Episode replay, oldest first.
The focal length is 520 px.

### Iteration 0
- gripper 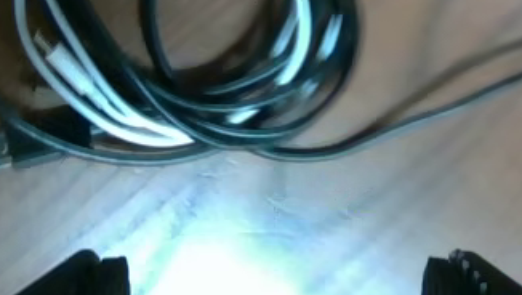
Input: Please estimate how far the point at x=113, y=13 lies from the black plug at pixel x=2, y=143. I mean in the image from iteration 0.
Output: About 6.3 cm.

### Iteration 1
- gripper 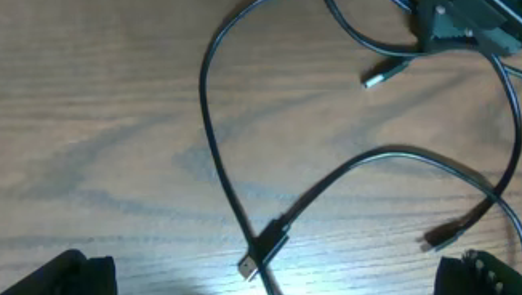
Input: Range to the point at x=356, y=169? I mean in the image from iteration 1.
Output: About 36.5 cm.
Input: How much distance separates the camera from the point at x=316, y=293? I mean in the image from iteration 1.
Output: About 36.3 cm.
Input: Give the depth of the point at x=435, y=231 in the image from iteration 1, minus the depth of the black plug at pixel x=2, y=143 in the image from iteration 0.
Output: 17.5 cm.
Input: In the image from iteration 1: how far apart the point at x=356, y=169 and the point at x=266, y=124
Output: About 7.0 cm.
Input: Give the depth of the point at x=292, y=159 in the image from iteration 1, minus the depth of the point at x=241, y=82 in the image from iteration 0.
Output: 14.8 cm.
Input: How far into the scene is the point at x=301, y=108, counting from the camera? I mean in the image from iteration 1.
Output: About 36.5 cm.
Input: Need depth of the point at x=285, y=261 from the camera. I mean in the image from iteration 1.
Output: About 36.2 cm.
